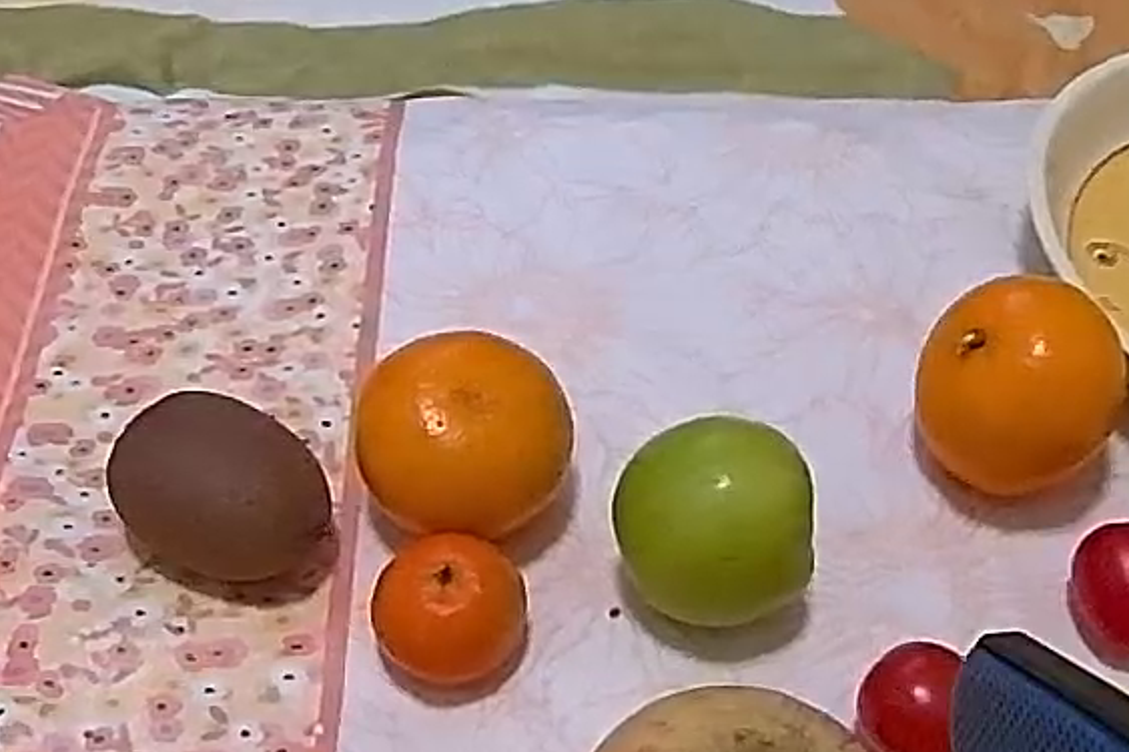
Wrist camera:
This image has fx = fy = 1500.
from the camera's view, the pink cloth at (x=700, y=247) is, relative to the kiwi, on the right.
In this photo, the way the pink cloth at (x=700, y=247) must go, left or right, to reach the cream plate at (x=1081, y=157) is right.
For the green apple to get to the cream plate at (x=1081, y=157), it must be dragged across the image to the right.
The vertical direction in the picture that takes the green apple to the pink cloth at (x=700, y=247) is up.
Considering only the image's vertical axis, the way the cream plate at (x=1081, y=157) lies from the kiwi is up.
